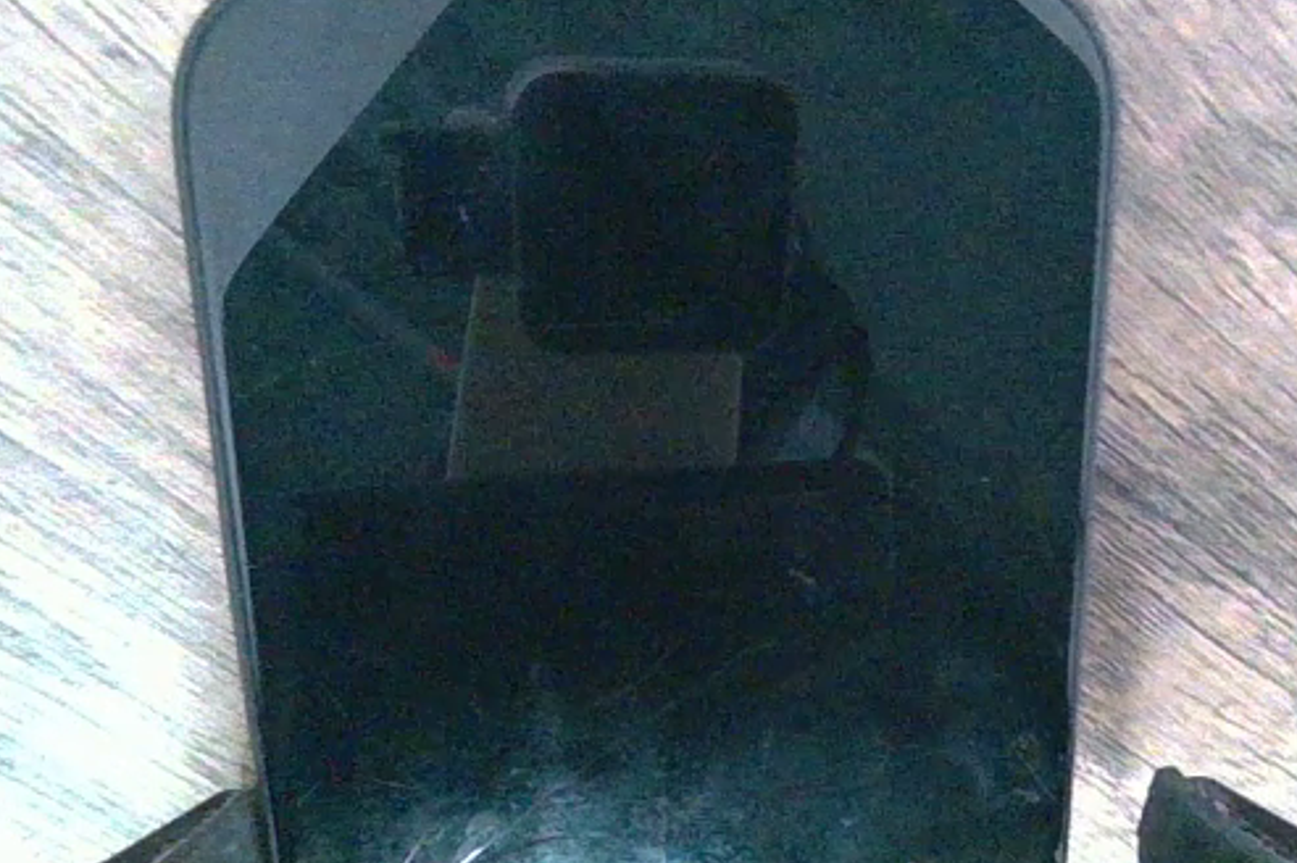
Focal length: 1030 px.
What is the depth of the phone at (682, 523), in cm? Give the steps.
Physical size ≈ 7.1 cm
Edge pixels: (224, 523), (1082, 523)
Size in pixels = 1082 − 224 = 858 px
Depth = focal length × physical size ÷ size in pixels = 1030 × 7.1 ÷ 858 = 8.5 cm
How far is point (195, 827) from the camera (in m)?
0.082
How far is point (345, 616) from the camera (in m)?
0.083
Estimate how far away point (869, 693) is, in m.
0.089
